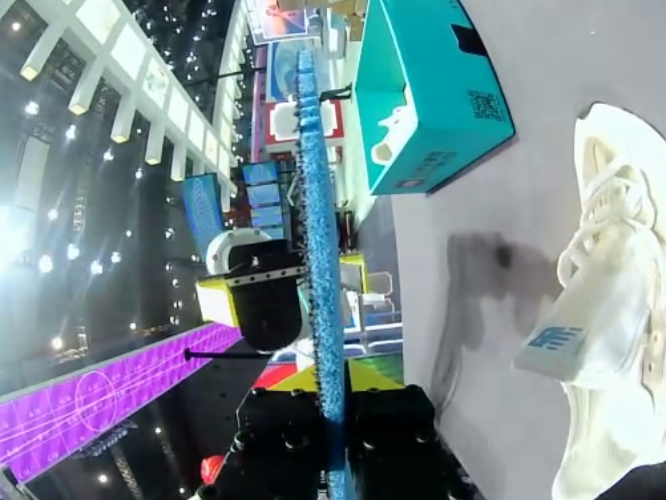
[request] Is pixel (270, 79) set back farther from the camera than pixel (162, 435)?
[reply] yes
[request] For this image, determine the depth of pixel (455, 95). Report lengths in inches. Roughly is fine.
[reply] 11 in
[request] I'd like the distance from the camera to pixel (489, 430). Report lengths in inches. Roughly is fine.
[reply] 14 in
